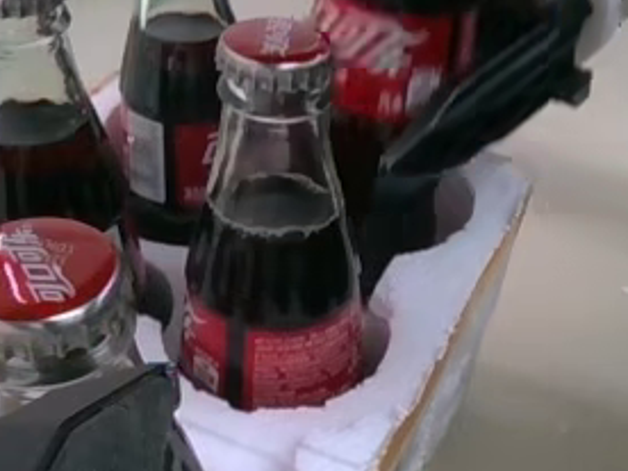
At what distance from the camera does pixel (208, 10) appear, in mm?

312

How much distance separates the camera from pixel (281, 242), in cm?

23.4

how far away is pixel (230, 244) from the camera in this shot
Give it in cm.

23.7

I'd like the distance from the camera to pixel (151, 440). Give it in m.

0.096

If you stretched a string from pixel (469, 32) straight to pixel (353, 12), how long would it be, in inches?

1.4

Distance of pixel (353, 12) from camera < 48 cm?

yes

